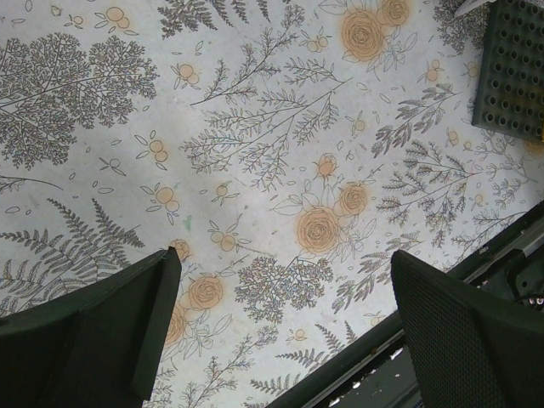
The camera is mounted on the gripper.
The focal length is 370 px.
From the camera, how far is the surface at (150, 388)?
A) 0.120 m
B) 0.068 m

A

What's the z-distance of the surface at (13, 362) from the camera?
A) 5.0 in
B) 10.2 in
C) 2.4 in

C

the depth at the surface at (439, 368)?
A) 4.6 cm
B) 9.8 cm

B

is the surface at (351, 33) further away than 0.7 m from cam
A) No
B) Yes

A

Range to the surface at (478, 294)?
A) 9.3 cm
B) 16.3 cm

A

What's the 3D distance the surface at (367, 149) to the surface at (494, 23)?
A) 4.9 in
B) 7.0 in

B

